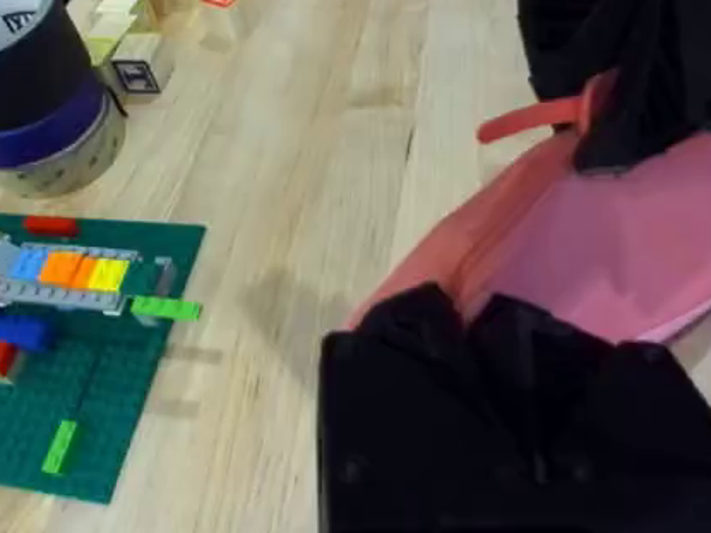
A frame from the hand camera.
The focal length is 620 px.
Checking: how far is the green brick baseplate at (17, 365) from my camera right now in centimetres?

Roughly 31.4 cm

Checking: how far is the grey tape roll at (0, 48) from my camera right now in centimetres?

Roughly 32.3 cm

What is the distance between the camera and the point at (227, 110) in centimetres?

Roughly 42.2 cm

Depth reading at the point at (317, 110) in centimetres?

Roughly 41.2 cm

In this picture, how far from the camera is the point at (300, 38) in centimetres?

Roughly 45.9 cm

The point at (677, 175) or the point at (177, 520): which one is nearer the camera?

The point at (677, 175)

What's the range from the camera to the point at (470, 136) in centimetres?

Roughly 38.4 cm

Estimate how far from the lens the point at (84, 136) is. Answer in centimetres.

Roughly 38.5 cm

